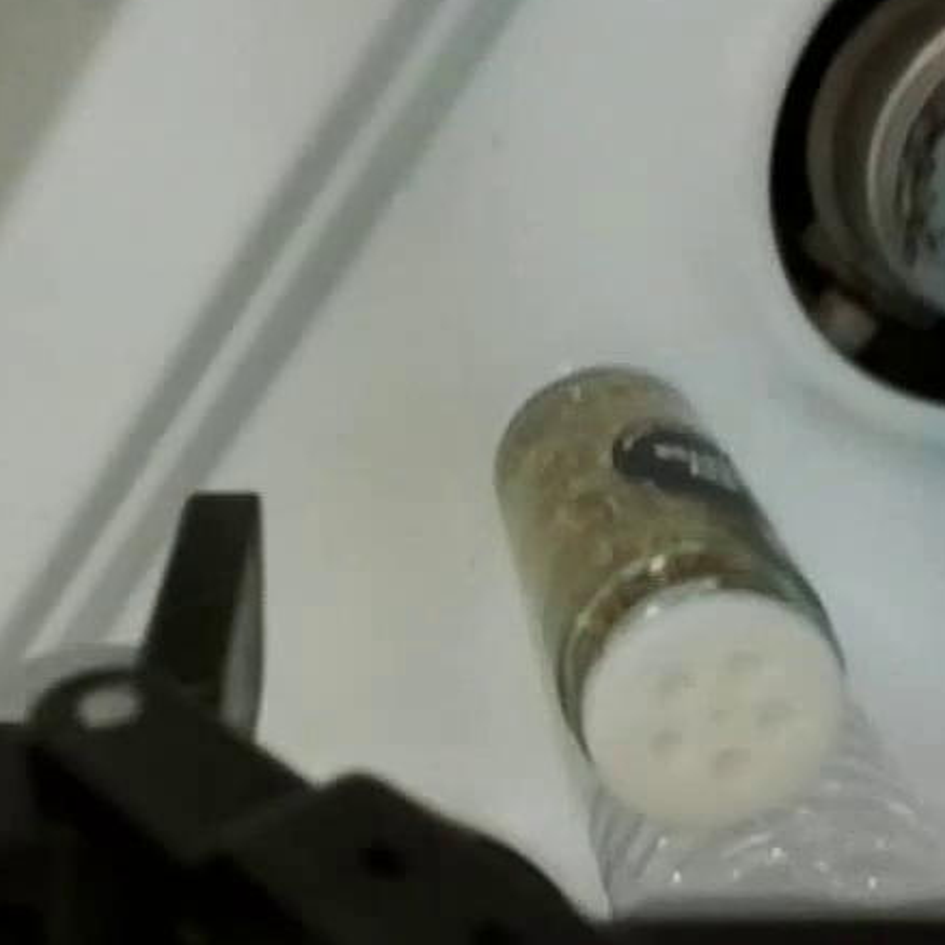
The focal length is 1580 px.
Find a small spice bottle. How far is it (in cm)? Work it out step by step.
Location: (682, 626)
Edges: (543, 655), (777, 538)
Apparent span = sqrt((777 - 543)^2 + (655 - 538)^2) = 262 px
Physical span: about 3.9 cm
Depth = focal length * physical span / apparent span = 1580 * 3.9 / 262 = 23.5 cm
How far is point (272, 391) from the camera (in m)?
0.300
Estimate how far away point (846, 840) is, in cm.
27.9
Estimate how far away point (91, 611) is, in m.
0.310
